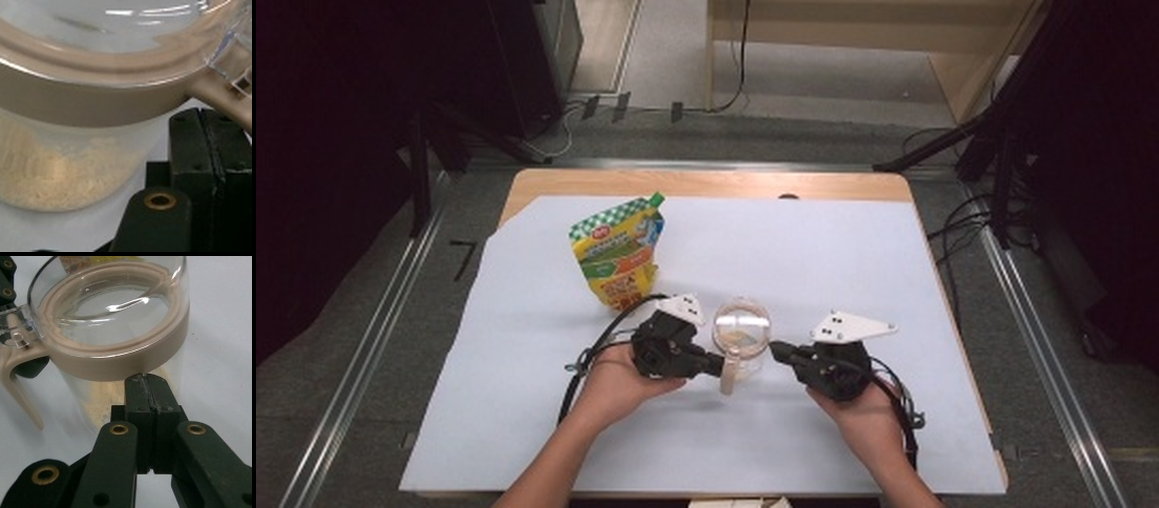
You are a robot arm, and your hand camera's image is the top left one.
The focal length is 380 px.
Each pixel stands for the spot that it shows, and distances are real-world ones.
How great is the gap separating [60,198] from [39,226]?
14mm

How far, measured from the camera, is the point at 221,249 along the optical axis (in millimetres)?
84

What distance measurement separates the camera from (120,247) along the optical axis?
0.06m

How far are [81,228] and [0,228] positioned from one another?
0.097ft

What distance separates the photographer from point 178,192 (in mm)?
76

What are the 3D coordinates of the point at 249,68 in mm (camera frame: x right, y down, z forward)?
(32, -15, 96)

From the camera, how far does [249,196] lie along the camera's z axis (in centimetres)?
8.2

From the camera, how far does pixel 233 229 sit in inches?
3.27

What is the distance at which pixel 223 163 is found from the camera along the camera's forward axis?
0.09 metres

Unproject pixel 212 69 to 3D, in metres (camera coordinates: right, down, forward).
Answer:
(0.023, -0.015, 0.099)

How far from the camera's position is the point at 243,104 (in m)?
0.10

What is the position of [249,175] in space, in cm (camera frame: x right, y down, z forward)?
(2.7, 1.1, 8.1)

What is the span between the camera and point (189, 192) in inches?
3.24

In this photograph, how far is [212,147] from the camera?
0.306ft
